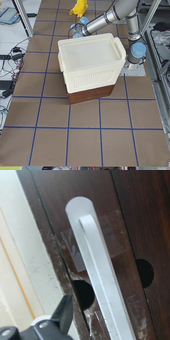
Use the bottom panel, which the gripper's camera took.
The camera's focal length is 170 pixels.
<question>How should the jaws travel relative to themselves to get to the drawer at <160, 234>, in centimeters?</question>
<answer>4.9 right, 5.4 up, 5.6 forward</answer>
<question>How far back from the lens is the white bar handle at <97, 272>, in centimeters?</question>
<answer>16.6</answer>
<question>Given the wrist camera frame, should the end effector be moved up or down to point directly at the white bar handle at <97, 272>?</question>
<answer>up</answer>
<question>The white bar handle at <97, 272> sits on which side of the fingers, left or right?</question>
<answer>left</answer>
